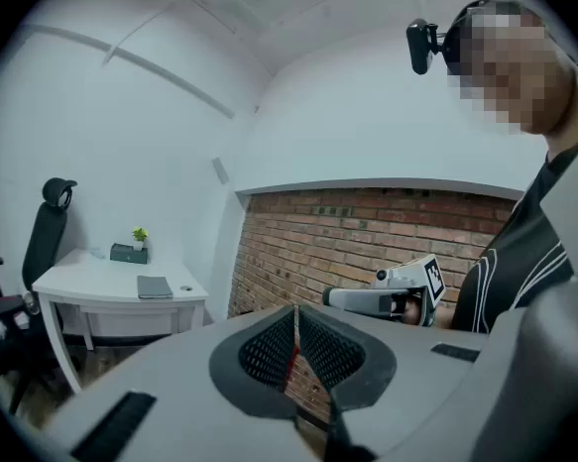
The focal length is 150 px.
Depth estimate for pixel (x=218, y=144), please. Approx. 112 centimeters.
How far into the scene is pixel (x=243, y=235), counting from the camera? Approx. 122 centimeters.
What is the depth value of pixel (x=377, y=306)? Approx. 14 centimeters.
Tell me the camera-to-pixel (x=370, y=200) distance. Approx. 65 centimeters.
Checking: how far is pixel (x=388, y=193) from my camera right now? Approx. 60 centimeters.
